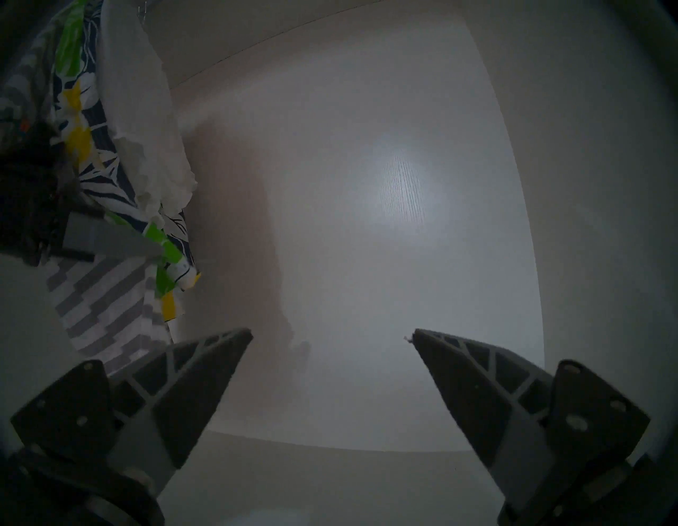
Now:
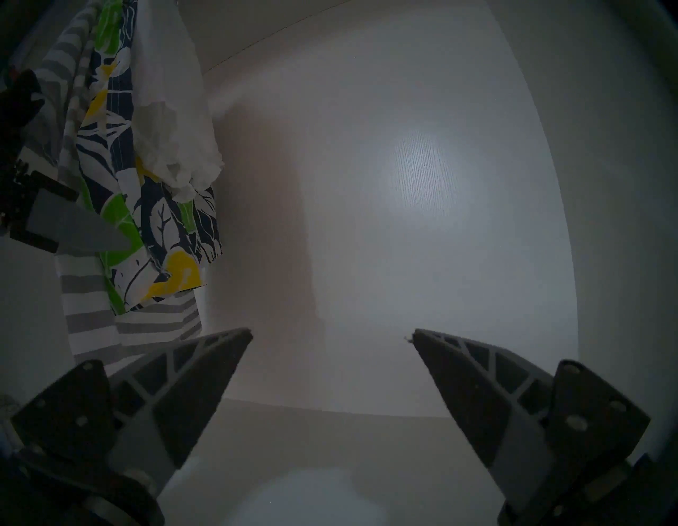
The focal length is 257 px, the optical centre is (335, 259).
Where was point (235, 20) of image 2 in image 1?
[206, 34]
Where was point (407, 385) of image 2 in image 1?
[380, 415]
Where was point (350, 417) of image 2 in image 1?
[323, 447]
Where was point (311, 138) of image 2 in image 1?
[282, 160]
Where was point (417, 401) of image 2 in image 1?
[390, 431]
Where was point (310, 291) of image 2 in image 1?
[281, 319]
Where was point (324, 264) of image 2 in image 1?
[296, 291]
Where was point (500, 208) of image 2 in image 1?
[474, 238]
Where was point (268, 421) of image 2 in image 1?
[240, 450]
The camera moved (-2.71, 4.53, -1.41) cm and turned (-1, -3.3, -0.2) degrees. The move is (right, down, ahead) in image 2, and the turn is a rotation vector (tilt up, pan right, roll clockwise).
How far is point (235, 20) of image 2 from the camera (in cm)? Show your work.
In image 1: (206, 34)
Lens distortion: too large to triangulate
Depth by eye ≈ 52.0 cm
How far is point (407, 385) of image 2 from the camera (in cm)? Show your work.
In image 1: (380, 415)
Lens distortion: too large to triangulate
Depth by eye ≈ 46.9 cm
